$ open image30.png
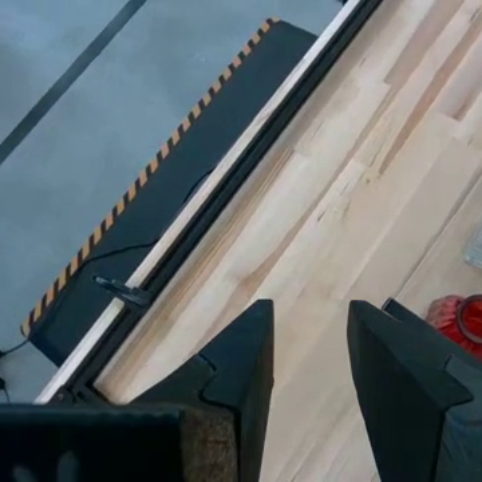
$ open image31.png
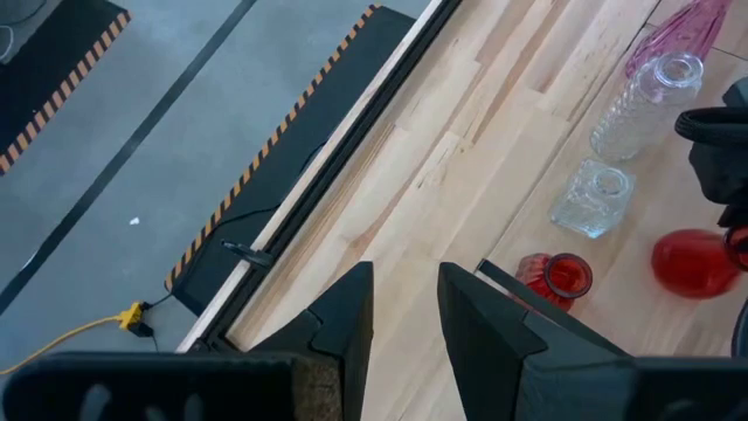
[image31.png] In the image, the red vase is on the right.
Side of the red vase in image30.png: right.
